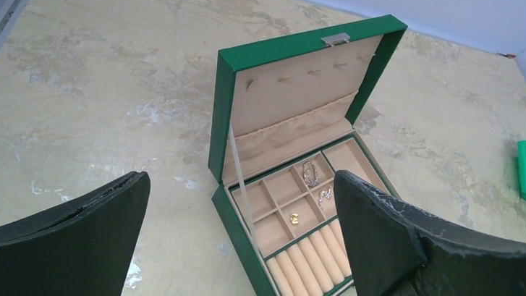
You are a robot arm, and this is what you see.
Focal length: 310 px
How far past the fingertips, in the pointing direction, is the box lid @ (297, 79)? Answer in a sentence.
Ignoring sideways offset, the box lid @ (297, 79) is ahead of the fingertips along the approach axis by 183 millimetres.
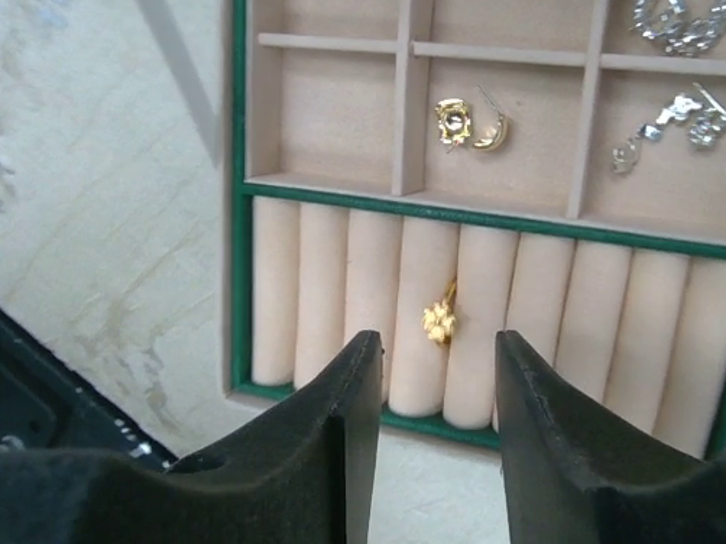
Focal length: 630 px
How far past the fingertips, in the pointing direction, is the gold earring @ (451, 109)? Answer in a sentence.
Ignoring sideways offset, the gold earring @ (451, 109) is ahead of the fingertips along the approach axis by 66 millimetres.
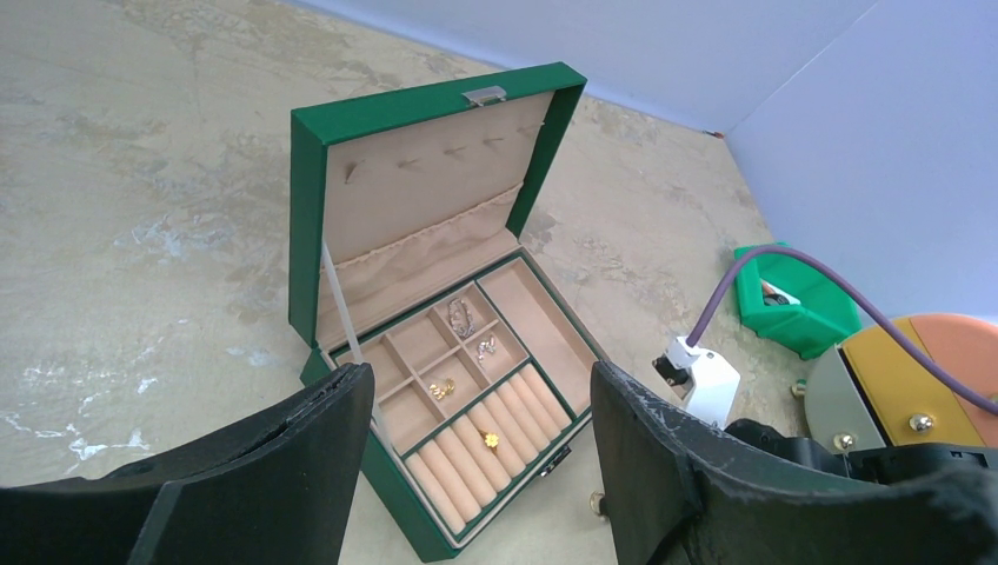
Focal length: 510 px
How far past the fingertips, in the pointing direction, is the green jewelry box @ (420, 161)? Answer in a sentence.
Ignoring sideways offset, the green jewelry box @ (420, 161) is ahead of the fingertips along the approach axis by 201 millimetres.
